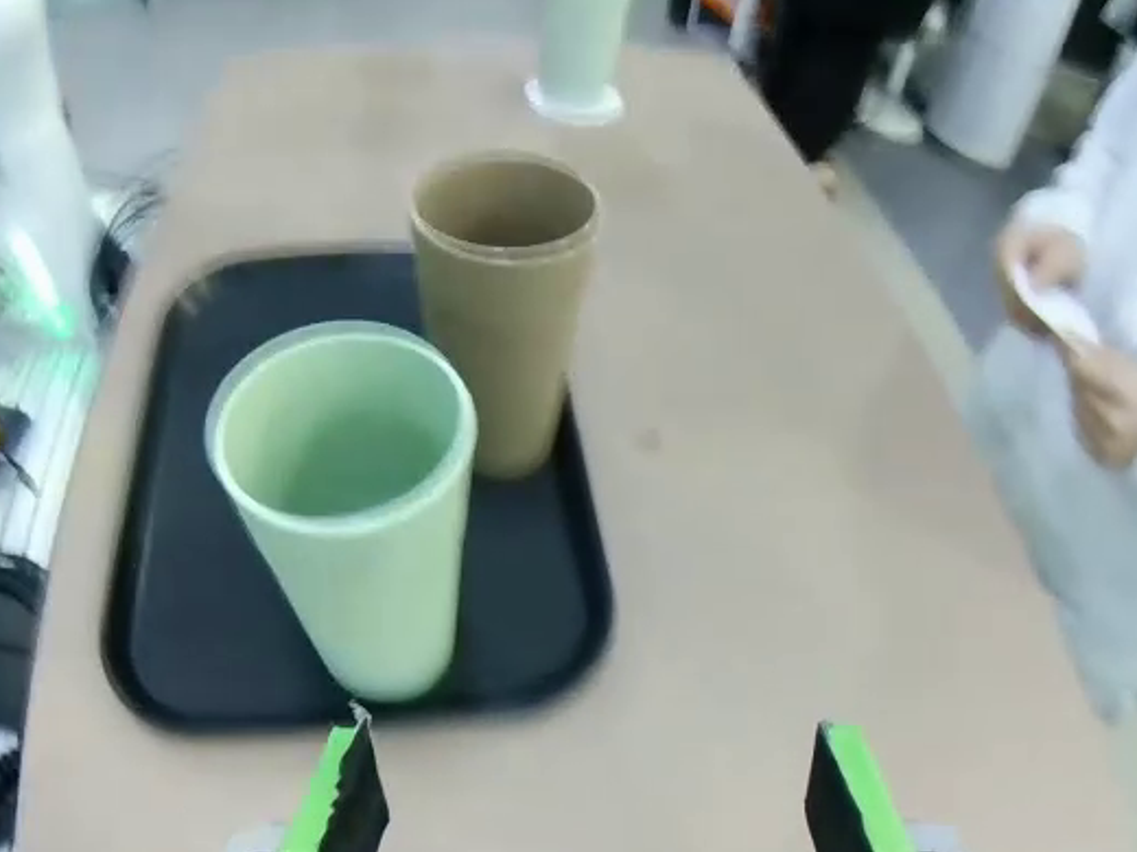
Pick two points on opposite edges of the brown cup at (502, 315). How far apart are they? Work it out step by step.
True span ≈ 7.2 cm
Opposite edges: (423, 315), (578, 315)
Span in the image = 578 - 423 = 155 px
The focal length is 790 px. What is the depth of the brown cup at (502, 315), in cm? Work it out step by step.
Distance = focal length · true span / span in the image = 790 · 7.2 / 155 = 36.7 cm
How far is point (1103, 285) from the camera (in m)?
0.544
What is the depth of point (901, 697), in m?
0.397
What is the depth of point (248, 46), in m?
2.482
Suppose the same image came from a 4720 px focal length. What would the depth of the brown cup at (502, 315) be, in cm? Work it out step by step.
Distance = focal length · true span / span in the image = 4720 · 7.2 / 155 = 219.3 cm
